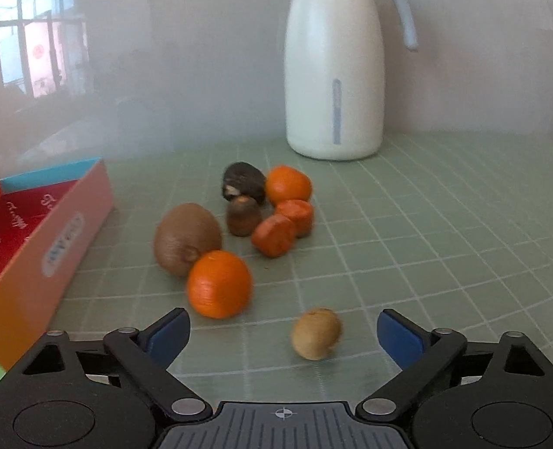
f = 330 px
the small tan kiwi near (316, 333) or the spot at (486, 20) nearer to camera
small tan kiwi near (316, 333)
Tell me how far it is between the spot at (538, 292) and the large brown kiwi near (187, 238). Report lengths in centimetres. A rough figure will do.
26
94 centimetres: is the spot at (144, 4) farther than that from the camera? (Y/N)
N
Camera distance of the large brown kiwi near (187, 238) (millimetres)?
210
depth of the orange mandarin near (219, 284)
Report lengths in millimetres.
182
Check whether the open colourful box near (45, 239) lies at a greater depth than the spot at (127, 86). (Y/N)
N
